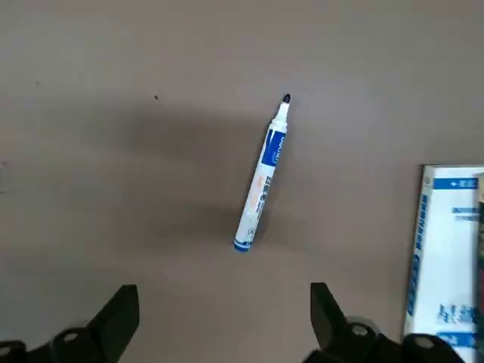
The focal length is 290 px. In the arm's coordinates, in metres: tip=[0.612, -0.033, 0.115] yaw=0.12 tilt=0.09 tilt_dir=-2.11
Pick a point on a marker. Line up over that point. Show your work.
Marker: pixel (277, 128)
Spot straight below the gripper: (239, 225)
Offset right in the picture ≈ 0.032 m
Offset up in the picture ≈ 0.081 m
Picture right, in the arm's axes = (cos(yaw), sin(yaw)) = (cos(0.12), sin(0.12)) = (0.993, 0.120)
Picture up, in the arm's axes = (-sin(yaw), cos(yaw)) = (-0.120, 0.993)
Move = offset right × picture right + offset up × picture up = 0.032 × (0.993, 0.120) + 0.081 × (-0.120, 0.993) = (0.022, 0.084) m
New position = tip + move = (0.612, -0.033) + (0.022, 0.084) = (0.634, 0.051) m
Distance to move = √(0.022² + 0.084²) = 0.087 m
Lined up to begin with (within 0.02 m)? 0.087 ≥ 0.02, so no
